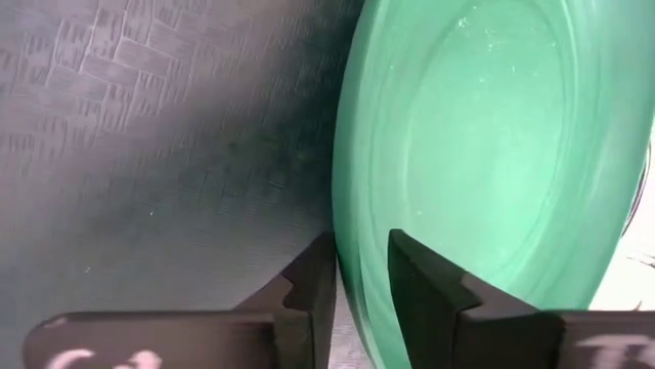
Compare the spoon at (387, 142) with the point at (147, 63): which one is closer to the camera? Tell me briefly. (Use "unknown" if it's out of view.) unknown
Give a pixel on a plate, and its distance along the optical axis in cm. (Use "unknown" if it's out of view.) (491, 133), 15.3 cm
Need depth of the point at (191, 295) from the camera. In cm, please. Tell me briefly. That's 13.9 cm.
